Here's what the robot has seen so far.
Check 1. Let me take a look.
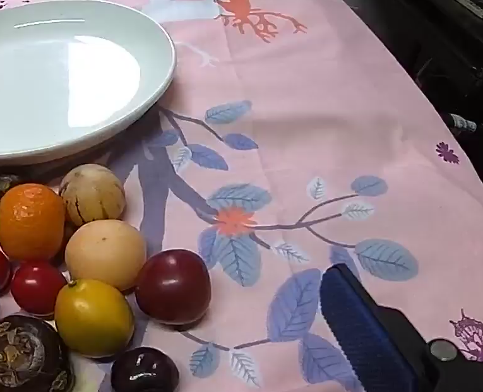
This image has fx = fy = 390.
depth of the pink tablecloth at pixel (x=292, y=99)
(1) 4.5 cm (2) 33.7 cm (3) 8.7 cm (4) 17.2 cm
(2)
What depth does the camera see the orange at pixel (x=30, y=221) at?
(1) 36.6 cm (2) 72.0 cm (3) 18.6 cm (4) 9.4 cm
(3)
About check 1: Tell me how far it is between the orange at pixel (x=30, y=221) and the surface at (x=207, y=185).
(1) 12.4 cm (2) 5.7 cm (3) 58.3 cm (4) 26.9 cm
(1)
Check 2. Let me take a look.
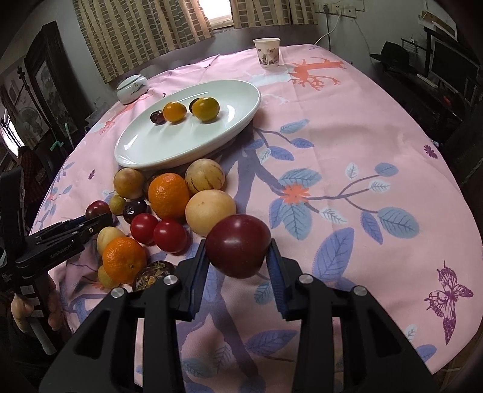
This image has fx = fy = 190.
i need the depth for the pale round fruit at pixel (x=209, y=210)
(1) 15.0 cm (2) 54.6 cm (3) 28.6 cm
(1)
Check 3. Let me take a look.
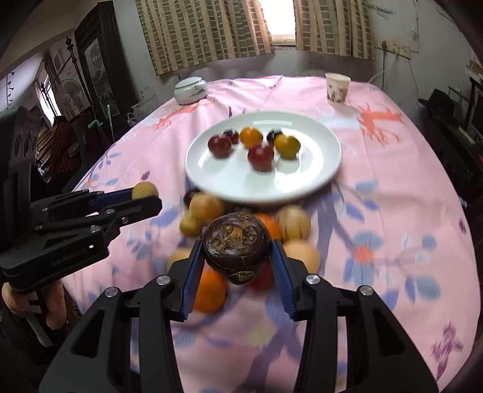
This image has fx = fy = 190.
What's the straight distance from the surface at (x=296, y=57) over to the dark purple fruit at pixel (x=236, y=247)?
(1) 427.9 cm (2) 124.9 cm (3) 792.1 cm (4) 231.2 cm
(2)
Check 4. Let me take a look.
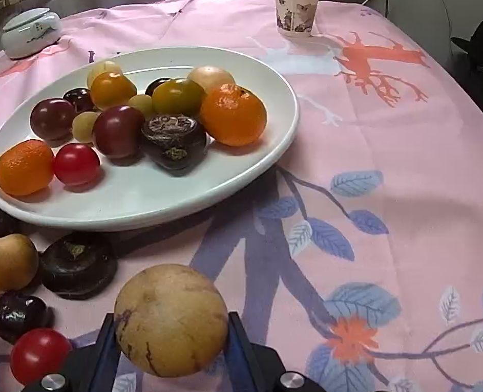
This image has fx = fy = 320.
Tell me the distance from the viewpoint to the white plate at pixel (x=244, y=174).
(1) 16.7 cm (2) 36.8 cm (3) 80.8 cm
(1)
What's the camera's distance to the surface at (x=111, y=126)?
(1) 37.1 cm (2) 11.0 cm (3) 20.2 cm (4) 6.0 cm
(3)
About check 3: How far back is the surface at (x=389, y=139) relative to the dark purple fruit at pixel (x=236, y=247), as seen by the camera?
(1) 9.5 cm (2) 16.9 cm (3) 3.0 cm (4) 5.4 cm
(2)
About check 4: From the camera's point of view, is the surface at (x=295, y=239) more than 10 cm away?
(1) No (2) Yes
(2)
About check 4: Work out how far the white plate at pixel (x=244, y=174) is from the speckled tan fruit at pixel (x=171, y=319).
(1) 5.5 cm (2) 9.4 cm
(2)
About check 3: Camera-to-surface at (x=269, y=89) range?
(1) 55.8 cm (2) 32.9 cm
(1)
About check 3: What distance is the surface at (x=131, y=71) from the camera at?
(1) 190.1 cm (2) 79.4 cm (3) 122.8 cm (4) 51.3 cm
(3)
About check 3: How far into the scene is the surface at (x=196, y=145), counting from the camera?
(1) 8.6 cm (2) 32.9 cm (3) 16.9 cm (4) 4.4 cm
(2)
